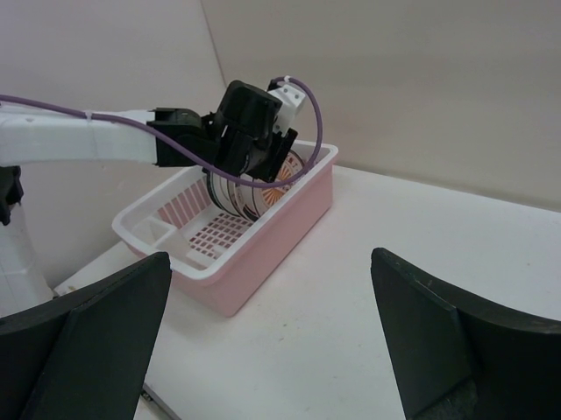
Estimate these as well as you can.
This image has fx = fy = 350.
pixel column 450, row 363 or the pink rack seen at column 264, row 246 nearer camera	pixel column 450, row 363
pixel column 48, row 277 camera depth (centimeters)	81.9
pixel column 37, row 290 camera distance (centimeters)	49.5
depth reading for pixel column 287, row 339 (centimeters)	56.9
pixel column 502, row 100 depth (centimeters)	63.5
